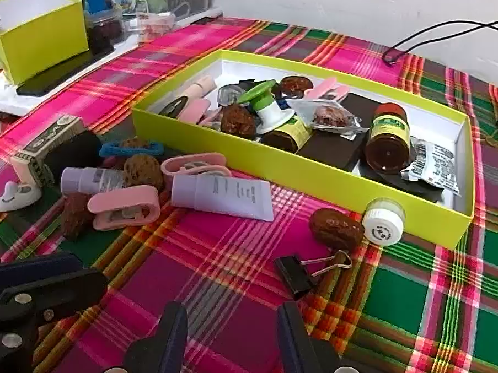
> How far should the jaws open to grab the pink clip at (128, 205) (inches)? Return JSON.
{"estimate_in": 1.0}
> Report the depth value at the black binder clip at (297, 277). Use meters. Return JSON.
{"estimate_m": 0.190}
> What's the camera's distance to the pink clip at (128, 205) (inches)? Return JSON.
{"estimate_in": 8.4}
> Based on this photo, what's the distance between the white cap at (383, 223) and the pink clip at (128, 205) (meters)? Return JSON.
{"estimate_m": 0.161}
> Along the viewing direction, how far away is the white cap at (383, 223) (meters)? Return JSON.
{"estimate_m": 0.195}
